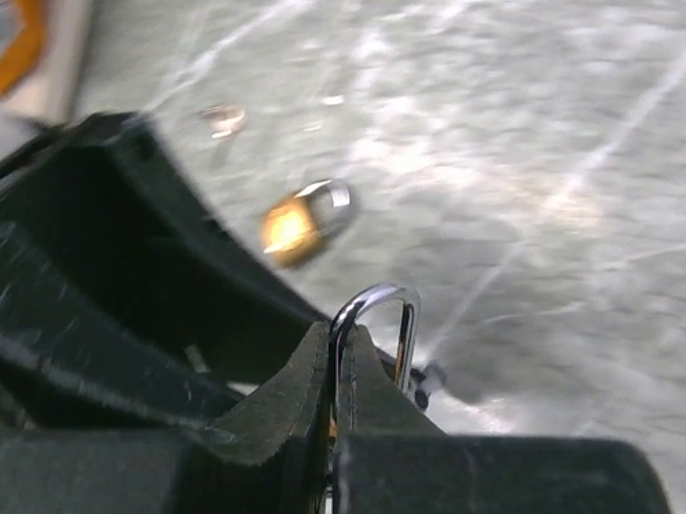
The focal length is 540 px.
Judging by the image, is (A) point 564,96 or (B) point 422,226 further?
(B) point 422,226

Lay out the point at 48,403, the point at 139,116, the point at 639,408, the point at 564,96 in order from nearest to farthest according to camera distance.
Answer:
1. the point at 48,403
2. the point at 139,116
3. the point at 639,408
4. the point at 564,96

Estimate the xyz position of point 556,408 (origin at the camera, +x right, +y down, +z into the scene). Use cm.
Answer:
(9.4, 6.7, 23.5)

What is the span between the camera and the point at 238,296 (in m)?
0.172

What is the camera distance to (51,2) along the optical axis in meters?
0.451

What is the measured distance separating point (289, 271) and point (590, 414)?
0.591 ft

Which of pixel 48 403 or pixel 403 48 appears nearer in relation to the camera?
pixel 48 403

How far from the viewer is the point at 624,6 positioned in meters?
0.234

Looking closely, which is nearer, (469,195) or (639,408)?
(639,408)

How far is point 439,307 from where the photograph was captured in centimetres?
27.0

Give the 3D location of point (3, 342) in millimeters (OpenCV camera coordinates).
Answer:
(-70, 18, 112)

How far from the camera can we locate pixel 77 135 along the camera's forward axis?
0.491ft

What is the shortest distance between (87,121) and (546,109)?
19.4cm

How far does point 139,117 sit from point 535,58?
0.187 meters

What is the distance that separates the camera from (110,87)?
1.465 ft

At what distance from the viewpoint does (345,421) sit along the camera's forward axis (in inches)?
3.18

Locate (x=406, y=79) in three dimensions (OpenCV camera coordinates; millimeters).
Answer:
(34, -96, 293)

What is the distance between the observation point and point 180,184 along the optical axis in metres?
0.162

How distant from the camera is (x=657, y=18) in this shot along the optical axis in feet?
0.742

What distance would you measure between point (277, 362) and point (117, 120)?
93mm

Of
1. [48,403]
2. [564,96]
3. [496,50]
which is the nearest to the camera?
[48,403]

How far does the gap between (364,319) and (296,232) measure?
2.50 inches

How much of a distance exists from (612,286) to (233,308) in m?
0.159
